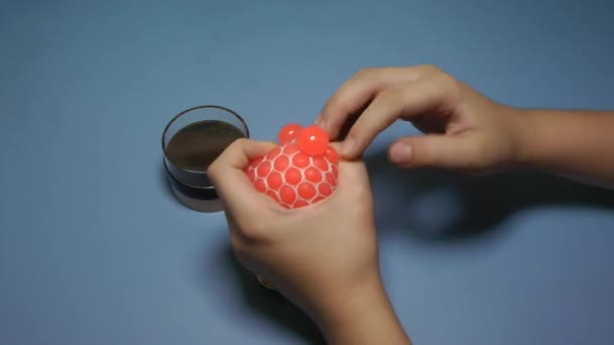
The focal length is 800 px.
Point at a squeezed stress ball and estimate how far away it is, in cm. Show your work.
Location: (297, 167)
Endpoints: (258, 190), (331, 147)
Apparent size = sqrt((331 - 258)^2 + (190 - 147)^2) = 85 px
Actual size ≈ 5.2 cm
Depth = focal length * actual size / apparent size = 800 * 5.2 / 85 = 48.9 cm
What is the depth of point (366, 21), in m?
0.715
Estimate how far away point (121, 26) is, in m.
0.702
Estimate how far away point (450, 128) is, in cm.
52.7
